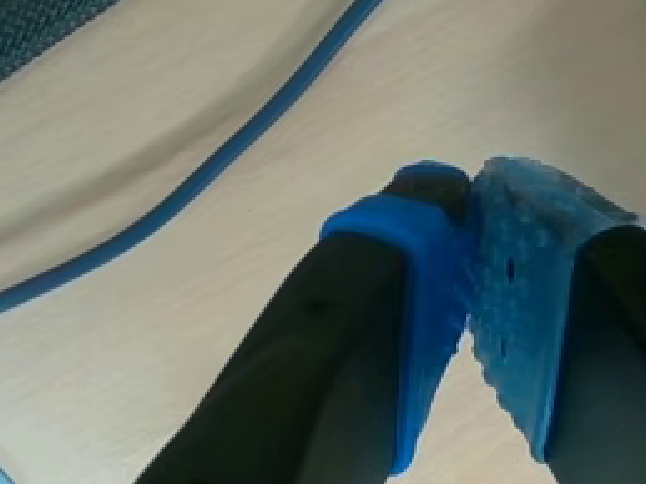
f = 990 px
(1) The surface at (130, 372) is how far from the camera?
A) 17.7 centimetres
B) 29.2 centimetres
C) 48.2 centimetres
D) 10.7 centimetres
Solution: B
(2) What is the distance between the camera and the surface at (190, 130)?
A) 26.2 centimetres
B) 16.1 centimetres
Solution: A
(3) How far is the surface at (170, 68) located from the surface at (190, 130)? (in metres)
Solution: 0.018 metres
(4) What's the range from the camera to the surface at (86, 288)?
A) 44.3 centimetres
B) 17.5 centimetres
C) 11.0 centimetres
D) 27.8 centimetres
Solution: D
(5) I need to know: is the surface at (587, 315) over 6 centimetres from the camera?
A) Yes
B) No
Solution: A
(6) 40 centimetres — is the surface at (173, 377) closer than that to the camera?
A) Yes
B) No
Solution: A
